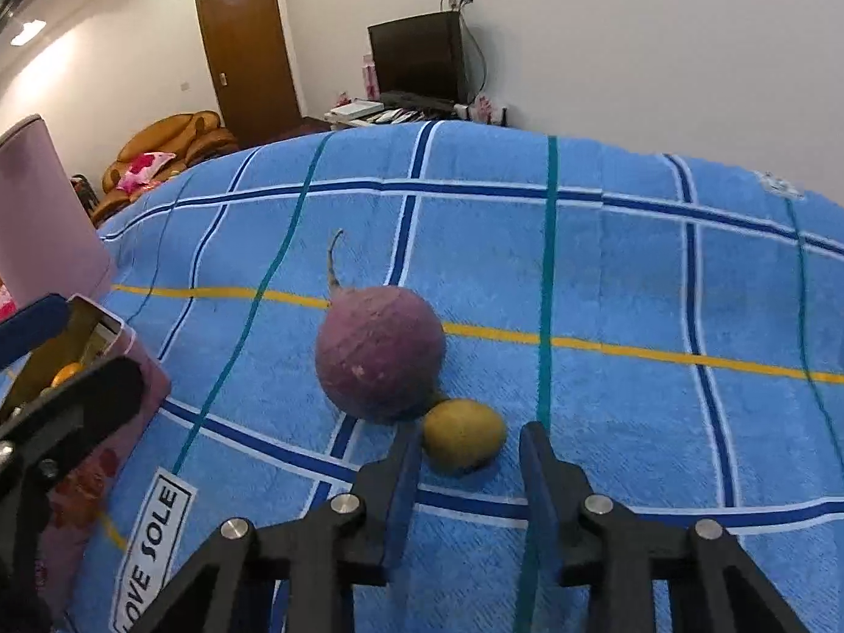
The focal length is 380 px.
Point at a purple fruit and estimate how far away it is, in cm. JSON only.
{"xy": [380, 347], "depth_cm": 12.0}
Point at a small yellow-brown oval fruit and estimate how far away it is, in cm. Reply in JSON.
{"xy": [464, 432], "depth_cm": 11.8}
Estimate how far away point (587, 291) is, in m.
0.176
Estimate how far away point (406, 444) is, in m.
0.105
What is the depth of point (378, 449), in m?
0.138
